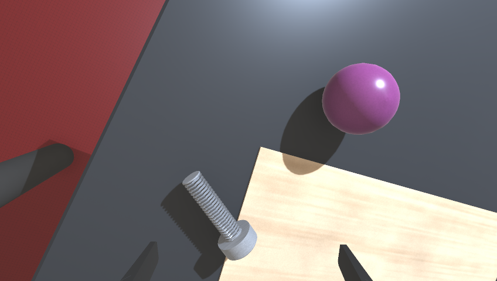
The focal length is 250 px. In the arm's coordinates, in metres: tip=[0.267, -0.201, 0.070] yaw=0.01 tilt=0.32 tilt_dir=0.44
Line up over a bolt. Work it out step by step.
Bolt: pixel (223, 219)
Spot straight below the gripper: (225, 203)
Error right in the image: about -0.005 m
Error up in the image: about -0.002 m
Image right, in the arm's axes = (cos(yaw), sin(yaw)) = (cos(0.01), sin(0.01)) = (1.000, 0.010)
Image up, in the arm's axes = (-sin(yaw), cos(yaw)) = (-0.010, 1.000)
Move = error right * image right + error up * image up = -0.005 * (1.000, 0.010) + (-0.002) * (-0.010, 1.000) = (-0.005, -0.002) m
Goal = tip + move = (0.267, -0.201) + (-0.005, -0.002) = (0.262, -0.203) m
Length of the move = sqrt((-0.005)^2 + (-0.002)^2) = 0.005 m
Lined up already (within 0.02 m)? 0.005 < 0.02, so yes
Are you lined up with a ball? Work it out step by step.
Ball: pixel (361, 98)
Spot straight below the gripper: (225, 203)
Error right in the image: about 0.066 m
Error up in the image: about 0.067 m
Image right, in the arm's axes = (cos(yaw), sin(yaw)) = (cos(0.01), sin(0.01)) = (1.000, 0.010)
Image up, in the arm's axes = (-sin(yaw), cos(yaw)) = (-0.010, 1.000)
Move = error right * image right + error up * image up = 0.066 * (1.000, 0.010) + 0.067 * (-0.010, 1.000) = (0.065, 0.068) m
Goal = tip + move = (0.267, -0.201) + (0.065, 0.068) = (0.332, -0.133) m
Length of the move = sqrt(0.065^2 + 0.068^2) = 0.094 m
Lined up (within 0.02 m)? 0.094 >= 0.02, so no
